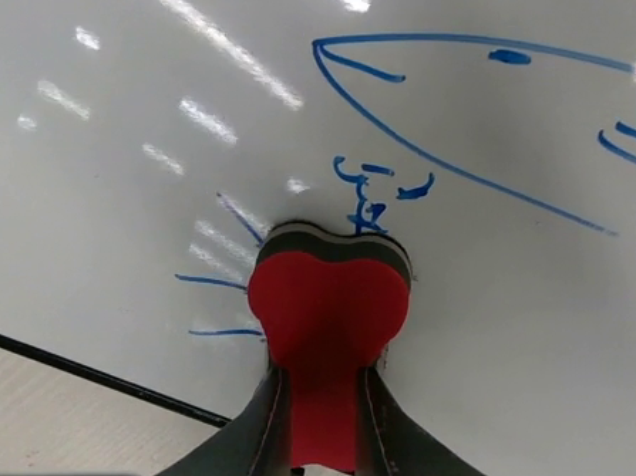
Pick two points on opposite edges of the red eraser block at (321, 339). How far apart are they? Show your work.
Real size ≈ 6.5 cm
Edge pixels: (301, 465), (338, 236)
Apparent size = sqrt((338 - 301)^2 + (465 - 236)^2) = 232 px
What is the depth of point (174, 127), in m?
0.133
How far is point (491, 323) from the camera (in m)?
0.154
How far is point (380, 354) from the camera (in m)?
0.150
